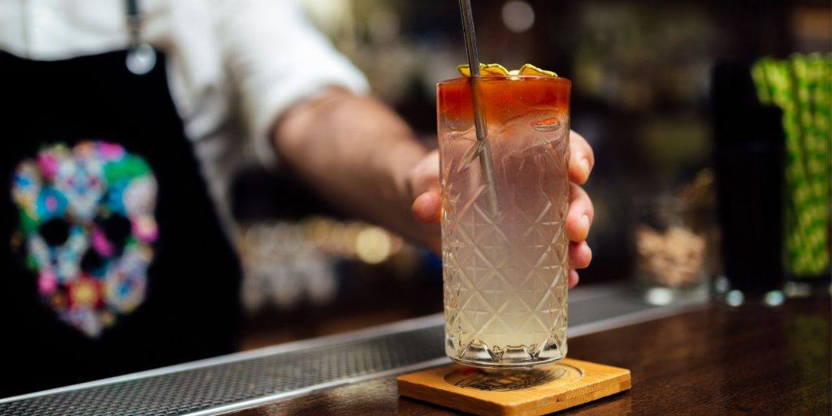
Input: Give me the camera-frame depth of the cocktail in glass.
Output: About 0.658 m
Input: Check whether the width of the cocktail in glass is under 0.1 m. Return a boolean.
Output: True
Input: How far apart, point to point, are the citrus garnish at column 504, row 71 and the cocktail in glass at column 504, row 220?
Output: About 0.079 m
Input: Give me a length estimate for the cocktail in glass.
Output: About 0.156 m
